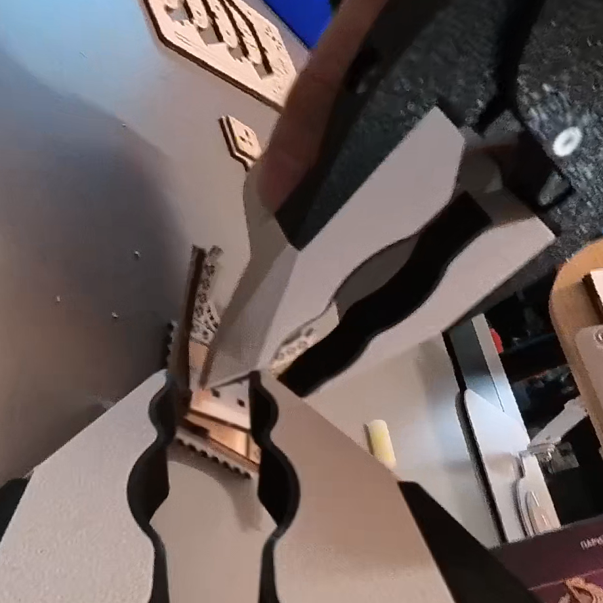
Prompt: Camera-to-pixel (399, 340) range?
A: 111 millimeters
B: 178 millimeters
Response: B

Prompt: pixel (348, 38) further from lens than pixel (179, 11)
A: Yes
B: No
Response: B

Prompt: Given pixel (508, 516) and pixel (567, 471), return the one closer to the camera.
A: pixel (567, 471)
B: pixel (508, 516)
Response: B

Prompt: Camera-to-pixel (354, 148) range?
A: 388 millimeters
B: 125 millimeters
C: 71 millimeters
D: 221 millimeters
Response: B

Prompt: Pixel (274, 438) is how far from the camera?
A: 217 millimeters
B: 101 millimeters
Response: B

